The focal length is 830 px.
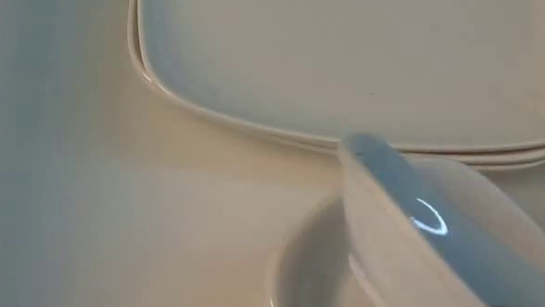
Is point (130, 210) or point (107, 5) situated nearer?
point (130, 210)

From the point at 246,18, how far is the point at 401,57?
0.271ft

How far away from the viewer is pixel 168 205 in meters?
0.407

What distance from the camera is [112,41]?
17.70 inches

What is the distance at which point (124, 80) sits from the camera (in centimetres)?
43.9

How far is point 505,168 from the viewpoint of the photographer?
0.408 m

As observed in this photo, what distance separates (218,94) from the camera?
0.401 m

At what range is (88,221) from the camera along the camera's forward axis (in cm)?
39.6

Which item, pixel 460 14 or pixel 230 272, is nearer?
pixel 230 272

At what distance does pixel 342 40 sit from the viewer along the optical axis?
1.429ft

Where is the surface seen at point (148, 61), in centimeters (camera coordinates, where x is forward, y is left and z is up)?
(39.1, 5.9, 4.4)

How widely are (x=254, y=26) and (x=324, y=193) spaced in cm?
9.3

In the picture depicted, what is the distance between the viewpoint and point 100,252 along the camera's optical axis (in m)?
0.390

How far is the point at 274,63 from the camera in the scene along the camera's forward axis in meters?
0.422

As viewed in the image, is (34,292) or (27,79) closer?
(34,292)

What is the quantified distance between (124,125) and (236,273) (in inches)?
3.85

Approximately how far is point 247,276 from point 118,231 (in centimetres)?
6.5

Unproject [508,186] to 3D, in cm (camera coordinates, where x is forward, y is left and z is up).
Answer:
(43.6, -12.1, -1.7)

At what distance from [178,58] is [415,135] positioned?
0.122 m

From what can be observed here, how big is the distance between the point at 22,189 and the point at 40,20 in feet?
0.340

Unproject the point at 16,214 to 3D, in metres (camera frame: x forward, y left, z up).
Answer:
(0.393, 0.123, -0.029)
